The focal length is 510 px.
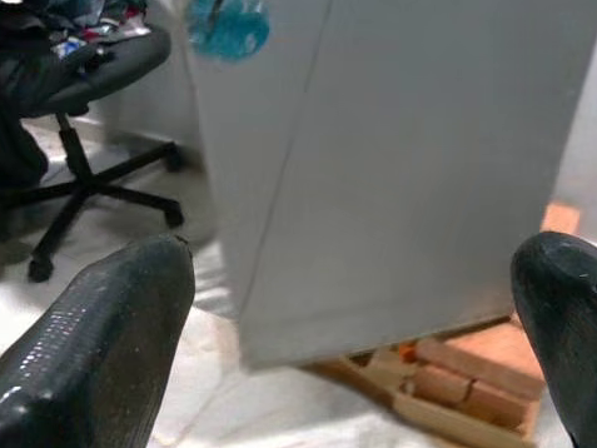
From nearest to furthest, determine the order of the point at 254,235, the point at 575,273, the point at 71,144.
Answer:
the point at 575,273
the point at 254,235
the point at 71,144

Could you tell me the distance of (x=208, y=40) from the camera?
490 millimetres

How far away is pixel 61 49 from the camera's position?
1.046 m

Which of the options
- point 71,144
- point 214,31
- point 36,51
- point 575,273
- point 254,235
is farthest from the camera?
point 71,144

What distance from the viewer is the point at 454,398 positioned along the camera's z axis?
0.849 meters

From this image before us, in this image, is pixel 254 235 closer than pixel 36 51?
Yes

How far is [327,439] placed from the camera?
2.897ft

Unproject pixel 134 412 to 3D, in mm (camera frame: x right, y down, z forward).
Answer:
(-23, 27, 73)

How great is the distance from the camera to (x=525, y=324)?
0.094 metres

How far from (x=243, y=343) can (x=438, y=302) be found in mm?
309

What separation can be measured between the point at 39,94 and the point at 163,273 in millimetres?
1078

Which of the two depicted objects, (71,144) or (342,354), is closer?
(342,354)

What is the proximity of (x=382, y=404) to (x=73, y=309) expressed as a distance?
937mm

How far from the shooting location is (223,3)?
473mm

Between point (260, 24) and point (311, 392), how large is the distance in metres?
0.695

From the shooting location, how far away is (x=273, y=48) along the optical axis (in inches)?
20.25

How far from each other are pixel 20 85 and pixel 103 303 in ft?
3.568

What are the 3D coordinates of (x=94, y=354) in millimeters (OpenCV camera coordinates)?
(-25, 16, 63)

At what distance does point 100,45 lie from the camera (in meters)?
1.136

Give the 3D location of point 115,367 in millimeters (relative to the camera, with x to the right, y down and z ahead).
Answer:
(-24, 19, 67)

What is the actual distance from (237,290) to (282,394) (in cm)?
33.3

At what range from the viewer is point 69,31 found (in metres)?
1.108

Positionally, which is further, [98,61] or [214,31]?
[98,61]
